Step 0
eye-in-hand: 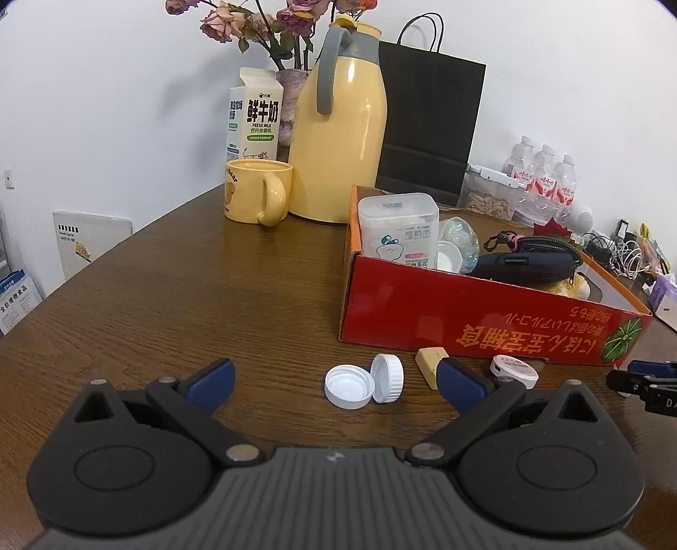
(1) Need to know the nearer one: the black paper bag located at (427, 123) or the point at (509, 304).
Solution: The point at (509, 304)
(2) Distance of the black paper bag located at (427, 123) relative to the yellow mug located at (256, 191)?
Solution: 341mm
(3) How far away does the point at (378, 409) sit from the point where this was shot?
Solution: 180mm
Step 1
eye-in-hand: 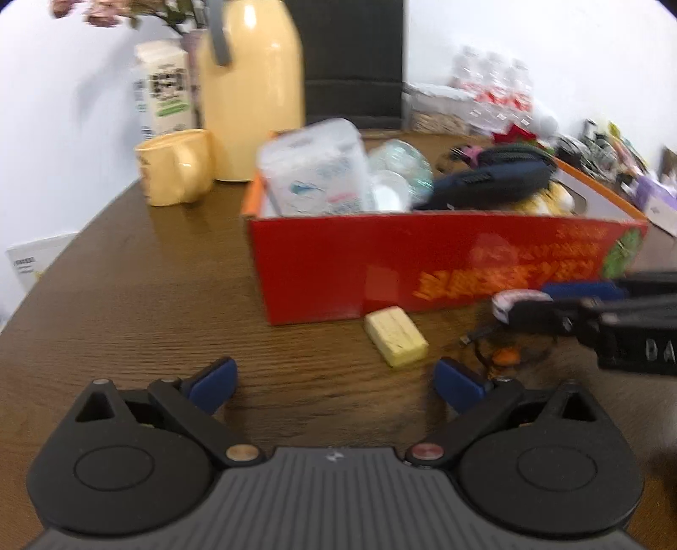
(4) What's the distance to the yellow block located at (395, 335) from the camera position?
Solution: 164mm
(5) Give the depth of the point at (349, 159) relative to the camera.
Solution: 178mm
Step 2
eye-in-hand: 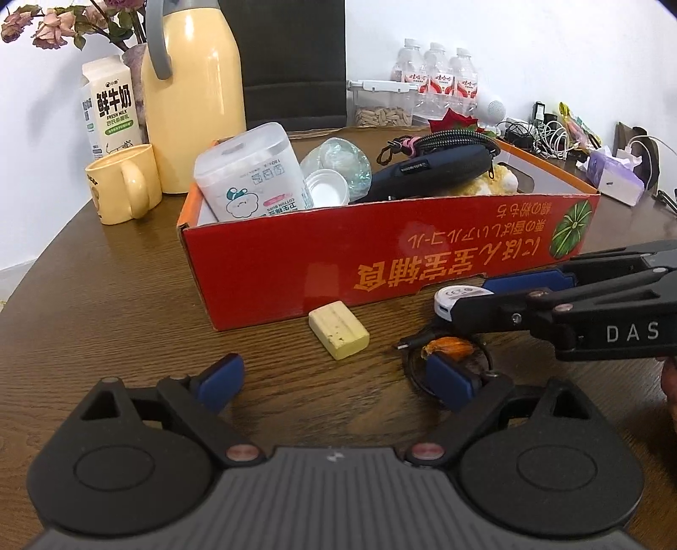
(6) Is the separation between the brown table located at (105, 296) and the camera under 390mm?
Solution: Yes
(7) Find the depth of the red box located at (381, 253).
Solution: 175mm
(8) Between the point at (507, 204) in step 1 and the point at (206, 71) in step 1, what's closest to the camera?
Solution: The point at (507, 204) in step 1
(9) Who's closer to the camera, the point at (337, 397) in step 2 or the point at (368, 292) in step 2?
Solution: The point at (337, 397) in step 2
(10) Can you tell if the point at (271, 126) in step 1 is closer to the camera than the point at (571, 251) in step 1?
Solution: No
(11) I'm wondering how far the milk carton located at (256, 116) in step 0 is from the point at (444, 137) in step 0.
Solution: 335mm
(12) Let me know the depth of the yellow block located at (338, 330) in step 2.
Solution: 168mm
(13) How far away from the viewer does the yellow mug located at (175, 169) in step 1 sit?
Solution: 313mm
